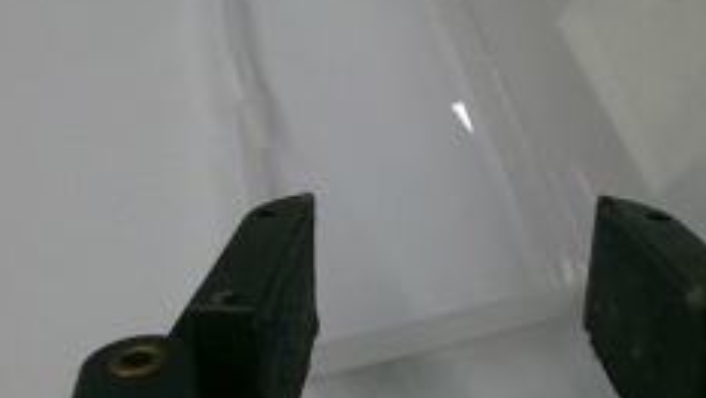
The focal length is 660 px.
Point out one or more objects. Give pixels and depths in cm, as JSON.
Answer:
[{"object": "box", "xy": [384, 91], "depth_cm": 20.2}]

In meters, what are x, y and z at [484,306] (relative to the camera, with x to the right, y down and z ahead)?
(0.033, 0.027, 0.162)

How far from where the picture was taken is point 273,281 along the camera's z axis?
0.258ft

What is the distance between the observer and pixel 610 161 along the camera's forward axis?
0.593 feet

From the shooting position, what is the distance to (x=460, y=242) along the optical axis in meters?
0.17

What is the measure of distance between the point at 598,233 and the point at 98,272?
0.13 metres

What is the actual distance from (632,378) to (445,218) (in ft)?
0.31

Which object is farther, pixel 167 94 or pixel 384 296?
pixel 167 94

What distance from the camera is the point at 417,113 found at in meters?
0.20

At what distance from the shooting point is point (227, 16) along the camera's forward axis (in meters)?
0.23

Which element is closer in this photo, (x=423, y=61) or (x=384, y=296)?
(x=384, y=296)

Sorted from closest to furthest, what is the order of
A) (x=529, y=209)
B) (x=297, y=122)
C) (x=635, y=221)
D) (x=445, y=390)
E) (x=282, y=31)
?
1. (x=635, y=221)
2. (x=445, y=390)
3. (x=529, y=209)
4. (x=297, y=122)
5. (x=282, y=31)

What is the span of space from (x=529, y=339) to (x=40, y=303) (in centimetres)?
12.5

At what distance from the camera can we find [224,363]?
7.2 cm

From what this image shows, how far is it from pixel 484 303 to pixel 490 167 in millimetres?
41

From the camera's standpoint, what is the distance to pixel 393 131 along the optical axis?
0.634 ft

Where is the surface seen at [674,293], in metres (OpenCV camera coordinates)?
(0.037, 0.011, 0.074)

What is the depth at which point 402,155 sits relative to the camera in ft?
0.62
